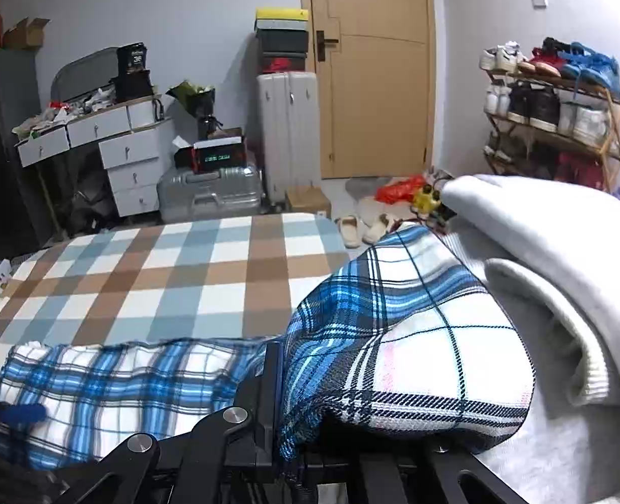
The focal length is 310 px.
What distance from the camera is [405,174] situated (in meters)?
2.184

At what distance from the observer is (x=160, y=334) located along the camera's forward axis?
0.352 m

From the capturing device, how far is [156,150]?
4.632ft

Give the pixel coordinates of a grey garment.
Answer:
(582, 300)

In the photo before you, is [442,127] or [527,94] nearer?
[527,94]

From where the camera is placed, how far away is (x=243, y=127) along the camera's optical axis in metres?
1.838

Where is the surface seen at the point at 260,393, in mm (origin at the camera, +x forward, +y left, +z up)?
(88, 15, -43)

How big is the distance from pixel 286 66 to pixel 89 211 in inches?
54.87

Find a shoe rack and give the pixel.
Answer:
[552,114]

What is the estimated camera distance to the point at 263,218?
2.096 feet

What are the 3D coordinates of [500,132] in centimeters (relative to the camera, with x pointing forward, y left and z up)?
(114.5, -86.0, 54.8)

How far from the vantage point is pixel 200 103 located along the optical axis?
5.027 feet

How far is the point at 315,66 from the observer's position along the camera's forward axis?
1697 mm

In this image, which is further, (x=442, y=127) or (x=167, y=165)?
(x=442, y=127)

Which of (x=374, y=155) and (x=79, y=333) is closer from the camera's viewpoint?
(x=79, y=333)

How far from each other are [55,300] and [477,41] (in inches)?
84.48

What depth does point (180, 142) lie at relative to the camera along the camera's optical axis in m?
1.578

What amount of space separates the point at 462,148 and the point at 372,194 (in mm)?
698

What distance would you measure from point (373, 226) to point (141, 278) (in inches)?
45.56

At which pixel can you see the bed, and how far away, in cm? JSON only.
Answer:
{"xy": [189, 275], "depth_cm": 46.5}

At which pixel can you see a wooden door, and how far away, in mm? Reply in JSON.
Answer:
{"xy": [371, 48], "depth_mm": 1666}
